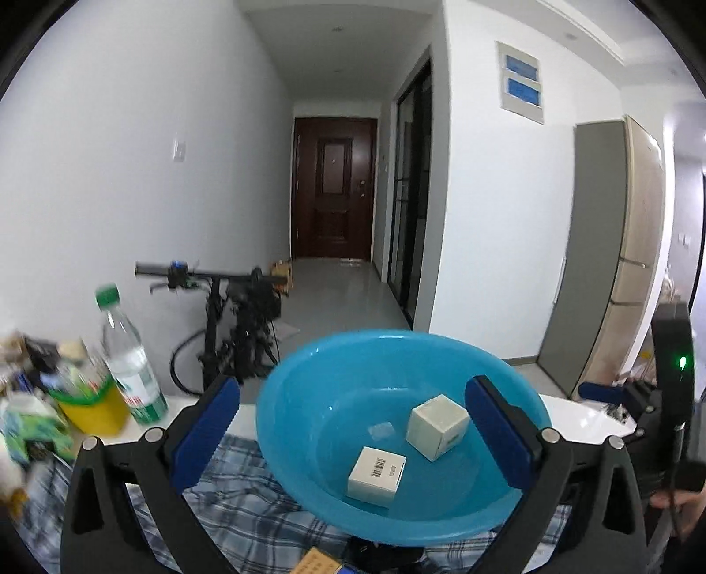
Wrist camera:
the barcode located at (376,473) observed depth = 0.8 ft
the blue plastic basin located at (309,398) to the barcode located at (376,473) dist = 0.5 ft
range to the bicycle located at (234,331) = 3.8 ft
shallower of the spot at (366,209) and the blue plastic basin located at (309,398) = The blue plastic basin located at (309,398)
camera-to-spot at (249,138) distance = 5.8 ft
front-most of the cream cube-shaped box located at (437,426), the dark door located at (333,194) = The cream cube-shaped box
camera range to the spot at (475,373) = 1.2 ft
